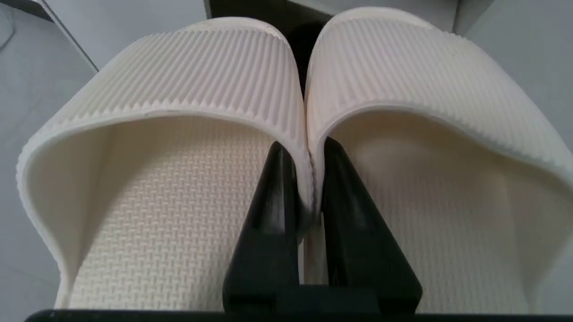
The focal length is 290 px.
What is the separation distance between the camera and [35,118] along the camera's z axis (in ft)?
2.57

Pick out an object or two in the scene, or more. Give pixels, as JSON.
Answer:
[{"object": "cream slippers", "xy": [179, 106]}]

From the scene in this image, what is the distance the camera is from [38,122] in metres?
0.77

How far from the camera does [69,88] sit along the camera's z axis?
2.651 ft
